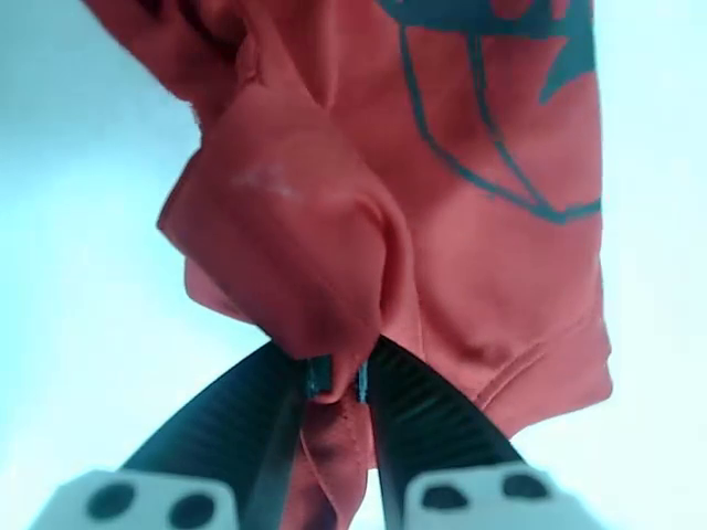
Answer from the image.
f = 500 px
In the depth comparison of the red shirt at 486,133 and point 519,342, the closer one is the red shirt at 486,133.
As the crow flies, point 661,78 to the red shirt at 486,133 is 2.5 inches.
The z-distance from the camera to point 168,51 is 5.4 inches.
The photo places point 75,116 at a depth of 6.0 inches.
